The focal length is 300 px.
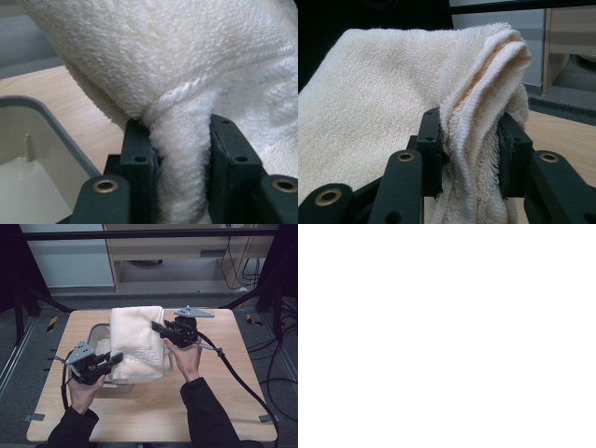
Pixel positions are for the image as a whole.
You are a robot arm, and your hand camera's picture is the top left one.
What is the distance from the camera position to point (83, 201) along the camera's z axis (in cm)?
6.4

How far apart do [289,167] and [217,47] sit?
2.35 inches

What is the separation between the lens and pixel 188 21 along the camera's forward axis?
0.096 meters

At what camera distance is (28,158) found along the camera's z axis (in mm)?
353

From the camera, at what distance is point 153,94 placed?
9.0 centimetres

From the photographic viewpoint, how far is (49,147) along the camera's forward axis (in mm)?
326

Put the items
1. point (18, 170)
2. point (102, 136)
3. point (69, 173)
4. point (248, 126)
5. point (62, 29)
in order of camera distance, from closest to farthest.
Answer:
point (62, 29) → point (248, 126) → point (69, 173) → point (18, 170) → point (102, 136)

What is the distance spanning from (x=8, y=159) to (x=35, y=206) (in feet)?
0.243

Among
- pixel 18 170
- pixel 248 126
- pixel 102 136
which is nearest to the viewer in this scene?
pixel 248 126

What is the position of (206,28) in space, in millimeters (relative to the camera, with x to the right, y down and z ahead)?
(19, -28, 101)

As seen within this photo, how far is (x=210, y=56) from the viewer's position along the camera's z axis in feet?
0.323

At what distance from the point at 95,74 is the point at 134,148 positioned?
2.6cm

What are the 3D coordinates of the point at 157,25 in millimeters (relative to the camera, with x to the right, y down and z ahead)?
(3, -26, 91)

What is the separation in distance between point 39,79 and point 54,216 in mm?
281

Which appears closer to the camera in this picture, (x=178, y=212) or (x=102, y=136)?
(x=178, y=212)

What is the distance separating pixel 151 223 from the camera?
0.080 m

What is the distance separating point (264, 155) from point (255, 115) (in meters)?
0.017

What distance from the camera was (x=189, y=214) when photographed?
87mm

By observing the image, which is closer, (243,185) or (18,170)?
(243,185)

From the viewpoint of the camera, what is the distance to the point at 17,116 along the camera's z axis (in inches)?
13.03

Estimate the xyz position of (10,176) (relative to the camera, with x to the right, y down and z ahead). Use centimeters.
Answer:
(-15.9, 7.4, 33.9)

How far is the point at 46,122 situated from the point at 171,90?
0.818ft

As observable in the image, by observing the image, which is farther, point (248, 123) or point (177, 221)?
point (248, 123)
